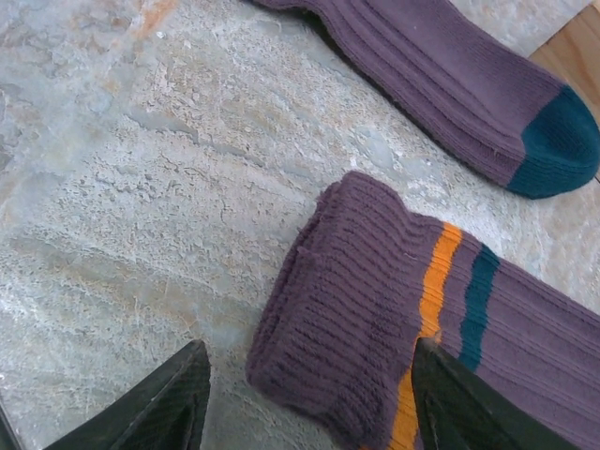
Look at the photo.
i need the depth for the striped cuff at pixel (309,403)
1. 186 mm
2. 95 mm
2
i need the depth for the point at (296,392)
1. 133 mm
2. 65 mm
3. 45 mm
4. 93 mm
4
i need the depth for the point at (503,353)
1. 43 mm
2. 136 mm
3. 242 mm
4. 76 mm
2
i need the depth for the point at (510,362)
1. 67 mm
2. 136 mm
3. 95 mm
2
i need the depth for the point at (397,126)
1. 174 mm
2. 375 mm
1
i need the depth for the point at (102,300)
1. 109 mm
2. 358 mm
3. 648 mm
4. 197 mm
1
